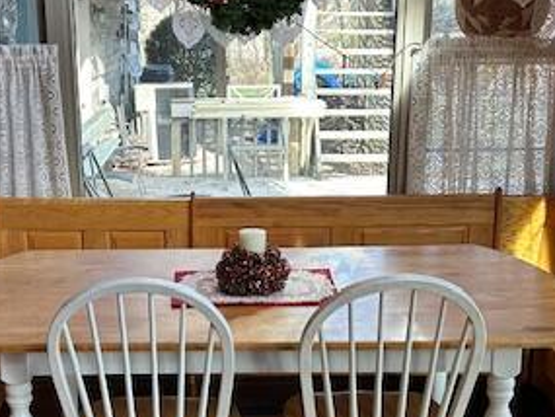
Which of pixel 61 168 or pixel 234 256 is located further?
pixel 61 168

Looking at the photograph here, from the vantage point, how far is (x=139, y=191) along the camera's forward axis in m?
3.62

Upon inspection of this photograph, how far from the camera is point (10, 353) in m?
2.02

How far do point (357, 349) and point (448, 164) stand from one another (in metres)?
1.57

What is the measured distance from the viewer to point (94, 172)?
3.58 metres

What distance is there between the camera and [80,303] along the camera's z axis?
1.81 m

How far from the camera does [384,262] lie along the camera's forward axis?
2.73 m

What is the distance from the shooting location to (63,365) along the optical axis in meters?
2.05

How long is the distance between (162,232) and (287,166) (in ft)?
2.10

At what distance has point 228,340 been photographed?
1856mm

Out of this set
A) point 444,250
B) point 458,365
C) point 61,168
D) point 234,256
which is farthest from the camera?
point 61,168

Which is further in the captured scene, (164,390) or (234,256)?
(164,390)

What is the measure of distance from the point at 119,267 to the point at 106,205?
0.67m

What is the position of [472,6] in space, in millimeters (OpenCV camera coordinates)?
(710, -732, 3354)

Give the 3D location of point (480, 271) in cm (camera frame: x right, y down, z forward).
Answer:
(59, 19, 260)

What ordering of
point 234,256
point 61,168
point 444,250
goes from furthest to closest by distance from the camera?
point 61,168
point 444,250
point 234,256

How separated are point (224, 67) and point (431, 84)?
2.61 feet

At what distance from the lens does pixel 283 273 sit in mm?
2380

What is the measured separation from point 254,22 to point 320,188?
80 centimetres

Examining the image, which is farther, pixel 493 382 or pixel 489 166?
pixel 489 166

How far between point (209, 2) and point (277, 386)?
147 centimetres

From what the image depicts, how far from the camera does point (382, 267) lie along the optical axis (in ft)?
8.73

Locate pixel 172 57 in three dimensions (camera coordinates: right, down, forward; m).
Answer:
(-0.42, -0.59, 3.50)
